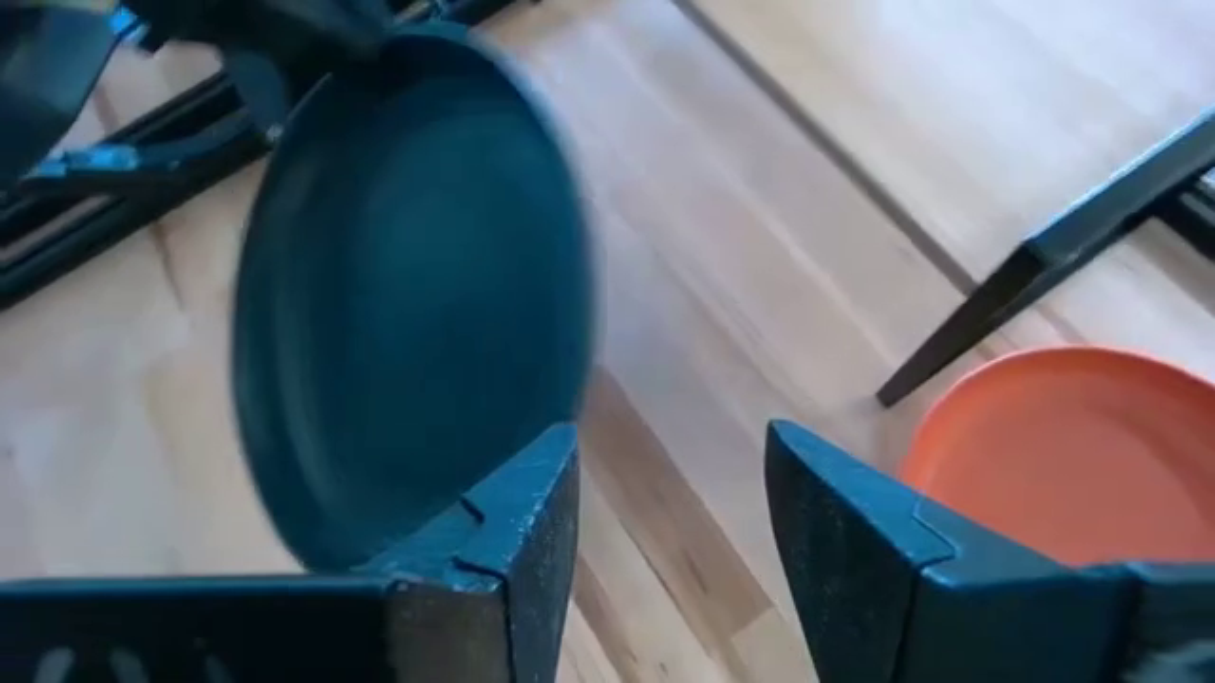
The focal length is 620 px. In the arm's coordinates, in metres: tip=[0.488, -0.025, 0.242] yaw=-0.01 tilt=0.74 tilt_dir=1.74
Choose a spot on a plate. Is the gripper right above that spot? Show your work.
Plate: at (411, 285)
Spot straight below the gripper: (710, 534)
Offset right in the image ≈ -0.102 m
Offset up in the image ≈ 0.079 m
Image right, in the arm's axes = (cos(yaw), sin(yaw)) = (cos(-0.01), sin(-0.01)) = (1.000, -0.010)
Image up, in the arm's axes = (-sin(yaw), cos(yaw)) = (0.010, 1.000)
Move = offset right × image right + offset up × image up = -0.102 × (1.000, -0.010) + 0.079 × (0.010, 1.000) = (-0.101, 0.080) m
Target = tip + move = (0.488, -0.025) + (-0.101, 0.080) = (0.387, 0.055) m
Distance to move = √((-0.101)² + 0.080²) = 0.129 m
Lined up (within 0.02 m)? 0.129 ≥ 0.02, so no
